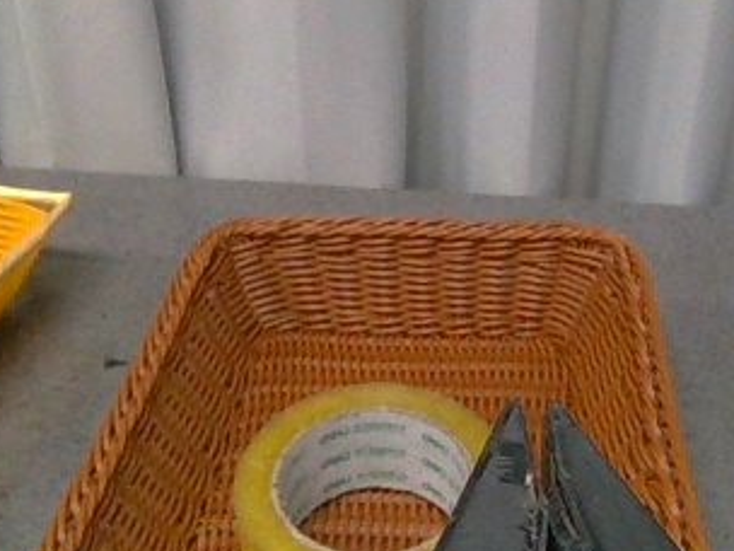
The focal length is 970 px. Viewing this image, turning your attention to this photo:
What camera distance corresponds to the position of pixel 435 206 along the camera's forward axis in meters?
0.70

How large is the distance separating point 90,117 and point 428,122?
24.8cm

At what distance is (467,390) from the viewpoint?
501mm

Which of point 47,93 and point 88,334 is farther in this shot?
point 47,93

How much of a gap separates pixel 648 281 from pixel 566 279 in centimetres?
5.5

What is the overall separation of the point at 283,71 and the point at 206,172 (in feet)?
0.38

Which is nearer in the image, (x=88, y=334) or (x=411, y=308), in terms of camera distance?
(x=411, y=308)

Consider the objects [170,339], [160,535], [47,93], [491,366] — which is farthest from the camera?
[47,93]

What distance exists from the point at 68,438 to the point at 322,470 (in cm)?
15.1

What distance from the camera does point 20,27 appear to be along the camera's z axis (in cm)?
66.7

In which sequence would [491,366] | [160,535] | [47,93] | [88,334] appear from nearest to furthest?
1. [160,535]
2. [491,366]
3. [88,334]
4. [47,93]

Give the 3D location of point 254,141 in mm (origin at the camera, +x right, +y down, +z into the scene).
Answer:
(-83, -100, 716)

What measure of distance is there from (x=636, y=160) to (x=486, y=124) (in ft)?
0.38

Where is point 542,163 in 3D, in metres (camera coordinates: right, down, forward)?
(0.129, -0.083, 0.699)

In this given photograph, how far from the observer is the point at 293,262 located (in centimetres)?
54.2

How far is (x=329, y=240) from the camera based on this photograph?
536mm

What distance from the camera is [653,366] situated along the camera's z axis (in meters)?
0.43

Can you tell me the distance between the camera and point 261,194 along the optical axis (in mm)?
712

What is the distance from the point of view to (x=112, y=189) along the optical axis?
723 millimetres

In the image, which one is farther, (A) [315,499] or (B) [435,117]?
(B) [435,117]

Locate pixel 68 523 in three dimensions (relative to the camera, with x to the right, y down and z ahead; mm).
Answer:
(-110, 92, 372)

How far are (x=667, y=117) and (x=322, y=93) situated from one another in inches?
9.66

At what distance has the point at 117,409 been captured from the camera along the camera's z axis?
42.1 cm
